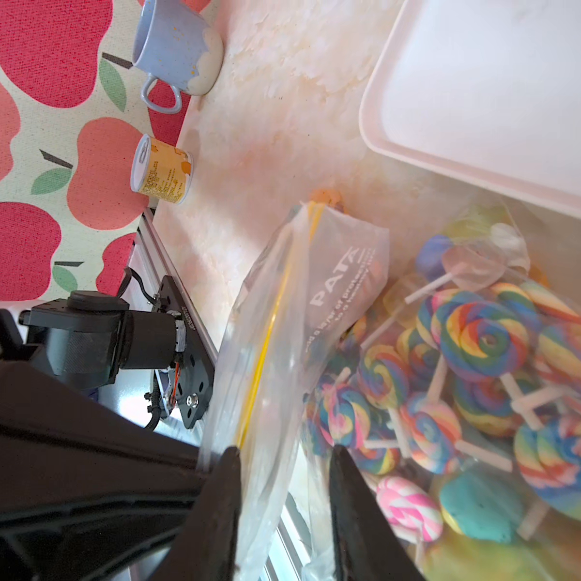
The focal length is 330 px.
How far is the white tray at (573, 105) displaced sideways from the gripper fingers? right by 12.3 centimetres
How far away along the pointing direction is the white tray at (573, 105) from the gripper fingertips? 9.2 centimetres
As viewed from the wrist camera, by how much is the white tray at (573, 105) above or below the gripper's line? up by 8.8 centimetres
